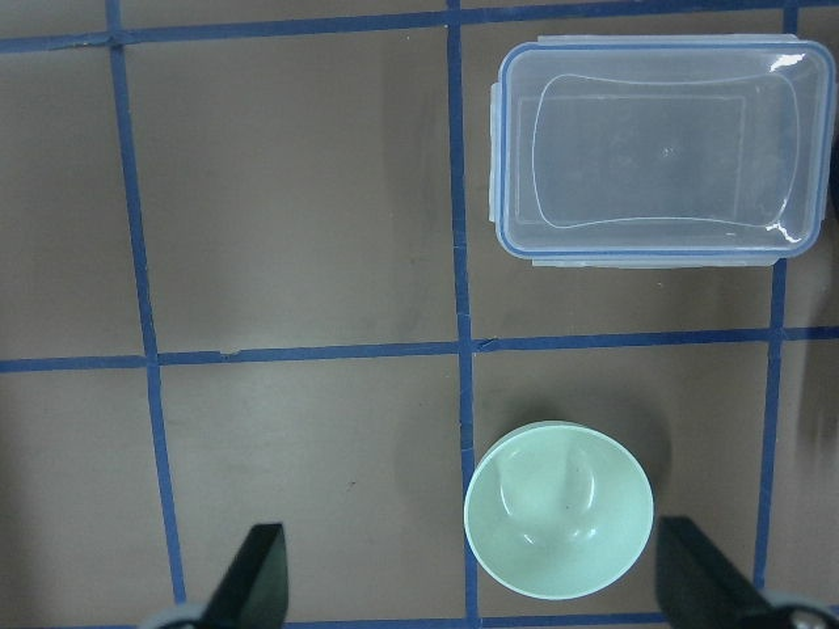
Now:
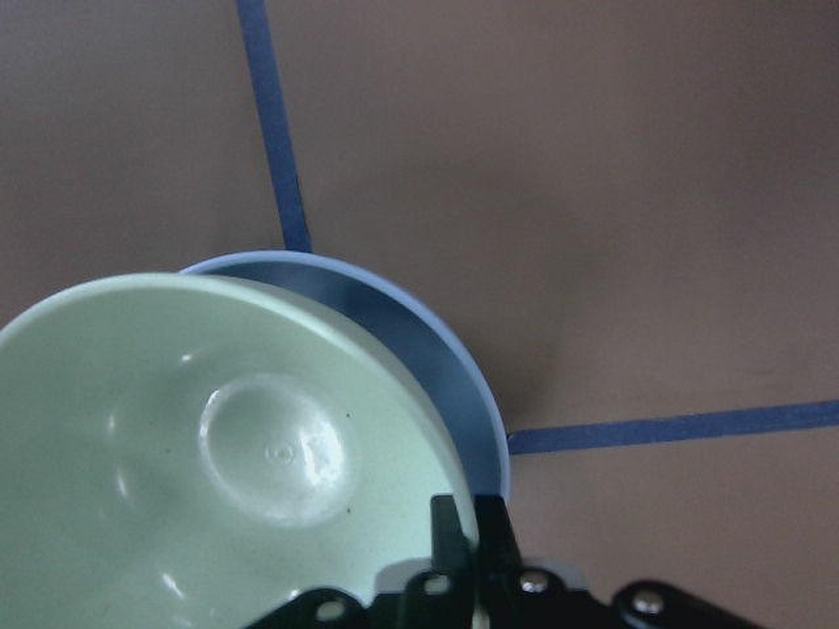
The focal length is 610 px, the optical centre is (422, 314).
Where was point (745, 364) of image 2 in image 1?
[345, 323]
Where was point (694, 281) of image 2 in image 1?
[322, 281]
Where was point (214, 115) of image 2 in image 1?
[102, 179]
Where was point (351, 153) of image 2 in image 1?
[168, 205]
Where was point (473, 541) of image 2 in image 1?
on the gripper
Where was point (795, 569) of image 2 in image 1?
[369, 426]
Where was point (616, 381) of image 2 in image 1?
[287, 326]
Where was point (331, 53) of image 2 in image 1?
[162, 158]
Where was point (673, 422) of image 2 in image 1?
[313, 348]
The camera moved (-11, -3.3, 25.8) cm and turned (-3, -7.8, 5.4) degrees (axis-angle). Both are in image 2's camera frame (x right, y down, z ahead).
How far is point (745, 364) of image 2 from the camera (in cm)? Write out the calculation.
Match in image 1: (345, 323)
Lens distortion: small
Without the rotation = (345, 323) rotated by (3, 7.8, -5.4) degrees = (428, 294)
Parallax in x = 428 - 745 = -317 px
Pixels from centre = 428 - 422 = 6 px
Depth = (focal length * move right - pixels from centre * move ahead) / parallax = (610 * (-11) - 6 * 25.8) / (-317) = (-6710 - 154.8) / (-317) = -6864.8 / (-317) = 21.7 cm
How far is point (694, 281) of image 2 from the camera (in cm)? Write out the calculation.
Match in image 1: (322, 281)
Lens distortion: small
Without the rotation = (322, 281) rotated by (3, 7.8, -5.4) degrees = (401, 255)
Parallax in x = 401 - 694 = -293 px
Pixels from centre = 401 - 422 = -21 px
Depth = (focal length * move right - pixels from centre * move ahead) / parallax = (610 * (-11) - (-21) * 25.8) / (-293) = (-6710 - (-541.8)) / (-293) = -6168.2 / (-293) = 21.1 cm
